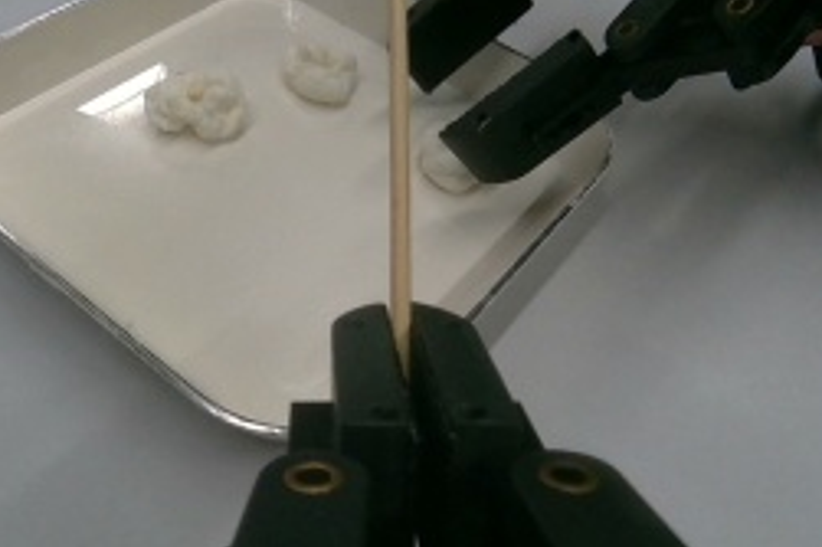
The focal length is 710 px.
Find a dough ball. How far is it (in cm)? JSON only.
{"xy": [191, 103], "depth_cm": 20.0}
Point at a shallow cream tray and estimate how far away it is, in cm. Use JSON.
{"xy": [211, 244], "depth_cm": 18.4}
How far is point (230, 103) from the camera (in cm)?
20.1
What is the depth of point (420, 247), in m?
0.190
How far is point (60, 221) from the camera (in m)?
0.183
